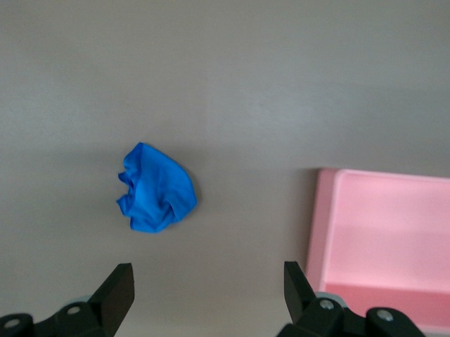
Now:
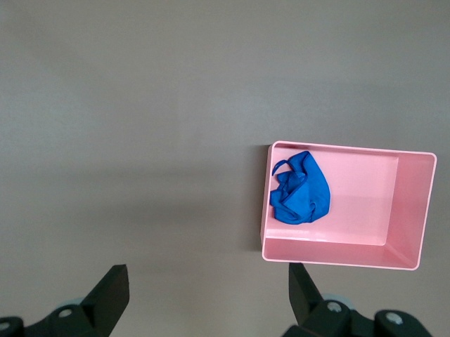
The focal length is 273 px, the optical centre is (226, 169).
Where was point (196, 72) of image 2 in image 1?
[233, 75]
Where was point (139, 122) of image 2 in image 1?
[159, 138]
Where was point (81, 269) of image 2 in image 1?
hidden
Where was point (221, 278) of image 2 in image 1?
[256, 327]
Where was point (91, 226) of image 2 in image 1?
[98, 264]
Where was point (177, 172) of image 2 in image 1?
[206, 200]
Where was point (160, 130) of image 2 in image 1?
[186, 148]
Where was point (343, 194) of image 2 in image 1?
[413, 229]
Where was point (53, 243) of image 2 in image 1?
[53, 283]
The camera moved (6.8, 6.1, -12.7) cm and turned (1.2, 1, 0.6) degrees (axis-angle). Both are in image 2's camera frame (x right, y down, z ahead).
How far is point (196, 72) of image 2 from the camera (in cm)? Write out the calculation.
Same point in image 1: (233, 75)
Lens distortion: small
With the camera's turn undone = (233, 75) rotated by (-1.2, -1, -0.6) degrees = (227, 81)
Parallax in x = 227 - 196 = 31 px
Pixels from centre = 227 - 226 = 1 px
Depth = (focal length · move right - pixels from centre · move ahead) / parallax = (273 · 6.8 - 1 · (-12.7)) / 31 = (1856.4 - (-12.7)) / 31 = 1869.1 / 31 = 60.3 cm
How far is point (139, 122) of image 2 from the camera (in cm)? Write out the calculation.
Same point in image 1: (159, 138)
Lens distortion: small
With the camera's turn undone = (159, 138) rotated by (-1.2, -1, -0.6) degrees = (154, 144)
Parallax in y = 144 - 122 = 22 px
Pixels from centre = 144 - 169 = -25 px
Depth = (focal length · move down - pixels from centre · move ahead) / parallax = (273 · 6.1 - (-25) · (-12.7)) / 22 = (1665.3 - 317.5) / 22 = 1347.8 / 22 = 61.3 cm
